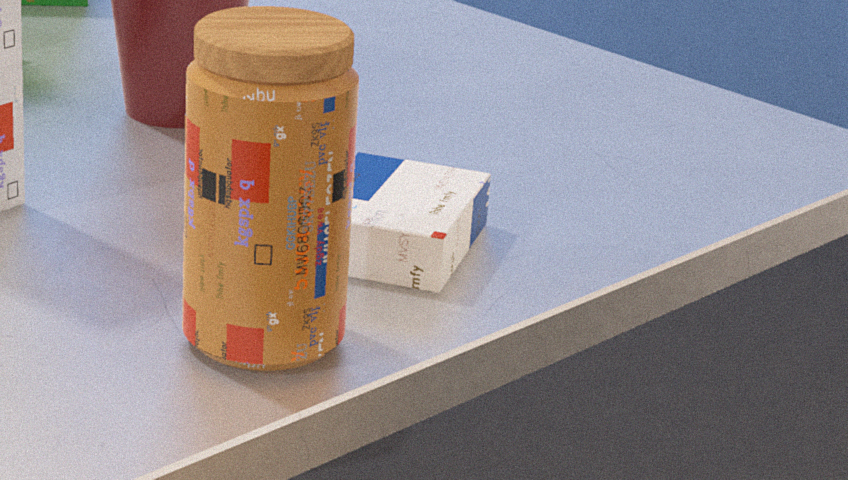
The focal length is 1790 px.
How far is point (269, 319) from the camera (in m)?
0.745
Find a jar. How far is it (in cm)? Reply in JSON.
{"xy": [268, 185], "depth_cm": 72.1}
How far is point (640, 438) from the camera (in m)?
2.634
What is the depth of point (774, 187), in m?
1.006
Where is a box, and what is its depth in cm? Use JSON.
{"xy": [413, 220], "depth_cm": 85.0}
